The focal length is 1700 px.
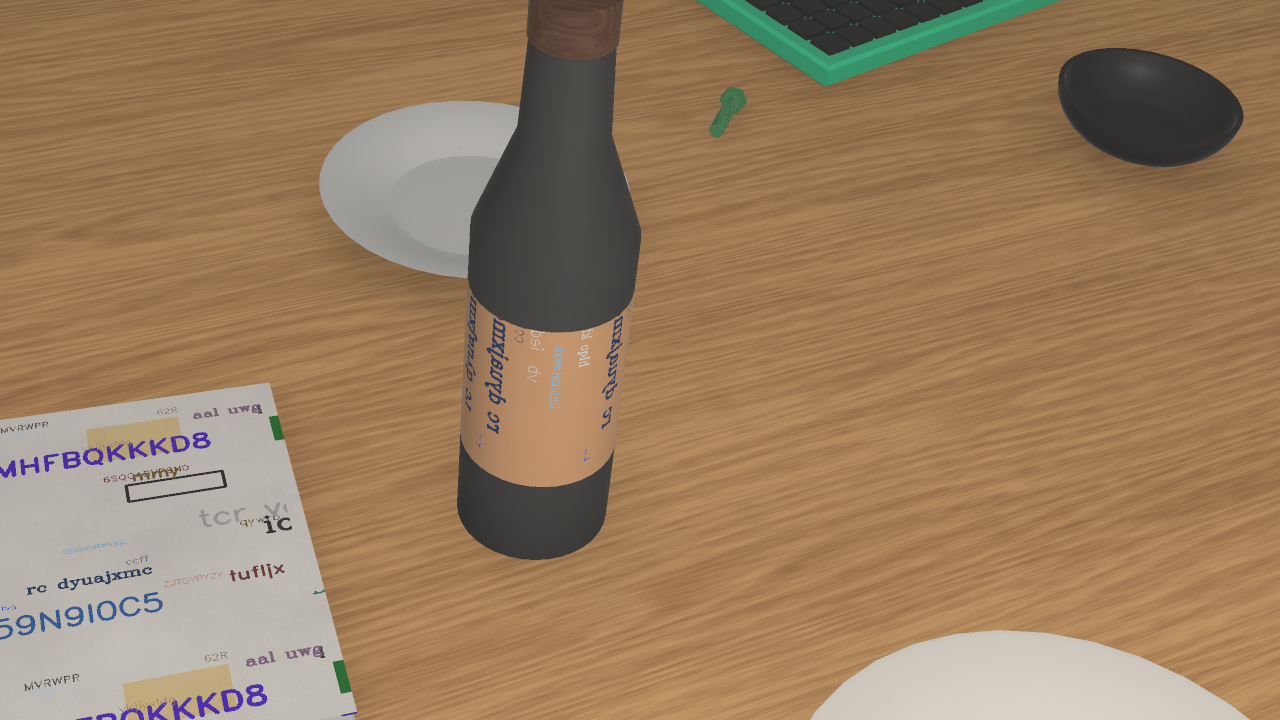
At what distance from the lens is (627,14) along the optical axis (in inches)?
39.26

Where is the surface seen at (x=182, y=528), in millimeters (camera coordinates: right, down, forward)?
(-173, 64, 642)

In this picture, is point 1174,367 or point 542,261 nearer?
point 542,261

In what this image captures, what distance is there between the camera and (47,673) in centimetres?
58.4

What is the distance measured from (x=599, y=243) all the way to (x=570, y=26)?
79mm

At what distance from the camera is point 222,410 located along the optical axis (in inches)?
27.27

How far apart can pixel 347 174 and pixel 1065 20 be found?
0.478 m

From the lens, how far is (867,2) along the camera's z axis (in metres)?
1.003

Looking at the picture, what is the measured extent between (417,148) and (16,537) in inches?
12.08

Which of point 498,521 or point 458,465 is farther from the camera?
point 458,465

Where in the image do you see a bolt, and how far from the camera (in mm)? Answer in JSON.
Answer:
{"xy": [727, 110], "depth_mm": 909}

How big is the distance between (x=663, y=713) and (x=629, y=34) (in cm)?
48.5

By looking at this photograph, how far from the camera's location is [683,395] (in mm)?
744

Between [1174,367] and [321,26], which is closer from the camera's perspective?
[1174,367]

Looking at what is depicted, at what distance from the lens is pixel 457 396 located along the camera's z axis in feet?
2.389

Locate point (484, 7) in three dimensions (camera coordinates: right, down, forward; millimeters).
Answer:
(-90, -205, 986)

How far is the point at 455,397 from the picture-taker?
2.387ft

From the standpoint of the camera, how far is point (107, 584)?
617 mm
